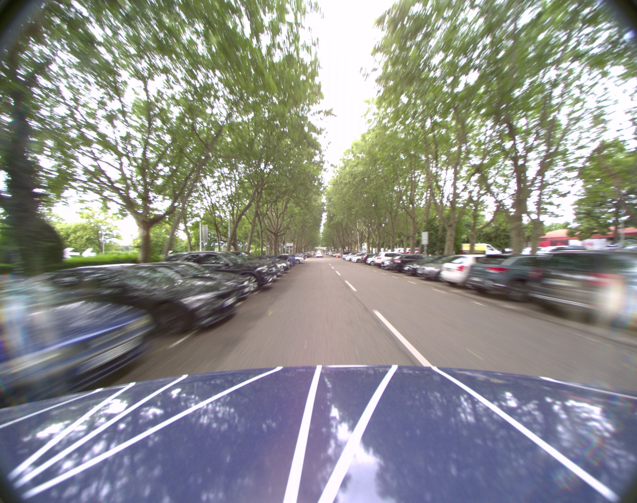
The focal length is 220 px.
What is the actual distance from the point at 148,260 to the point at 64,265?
5142 mm

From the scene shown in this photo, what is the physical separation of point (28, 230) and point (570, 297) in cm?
2100

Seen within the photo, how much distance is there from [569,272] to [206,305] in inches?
324

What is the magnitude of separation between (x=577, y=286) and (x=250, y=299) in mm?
8998

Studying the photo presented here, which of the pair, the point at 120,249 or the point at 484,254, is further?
the point at 120,249

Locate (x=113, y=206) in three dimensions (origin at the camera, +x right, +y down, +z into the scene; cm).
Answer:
(-2011, -464, 2177)

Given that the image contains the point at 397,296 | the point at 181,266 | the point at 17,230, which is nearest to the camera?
the point at 181,266

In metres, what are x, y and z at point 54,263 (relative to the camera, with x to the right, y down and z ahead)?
(-15.99, 0.58, 13.50)

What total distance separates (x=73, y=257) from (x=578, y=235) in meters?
57.6

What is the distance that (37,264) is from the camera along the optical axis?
37.4ft

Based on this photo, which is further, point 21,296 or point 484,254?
point 484,254

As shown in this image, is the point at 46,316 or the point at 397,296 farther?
the point at 397,296

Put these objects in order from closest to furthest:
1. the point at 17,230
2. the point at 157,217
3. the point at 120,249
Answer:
the point at 17,230
the point at 157,217
the point at 120,249

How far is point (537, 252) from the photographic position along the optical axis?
59.6ft

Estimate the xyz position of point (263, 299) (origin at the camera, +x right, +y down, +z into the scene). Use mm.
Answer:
(-2125, 1685, 8372)

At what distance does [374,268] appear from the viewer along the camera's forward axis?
905 inches

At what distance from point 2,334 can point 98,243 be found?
3222 inches

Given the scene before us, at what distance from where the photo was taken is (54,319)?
3019 millimetres

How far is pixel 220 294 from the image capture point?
5139 mm

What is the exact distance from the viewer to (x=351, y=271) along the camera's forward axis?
753 inches

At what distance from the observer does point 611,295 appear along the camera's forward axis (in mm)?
4515

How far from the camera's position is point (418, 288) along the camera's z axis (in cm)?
1041

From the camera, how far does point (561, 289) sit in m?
5.26
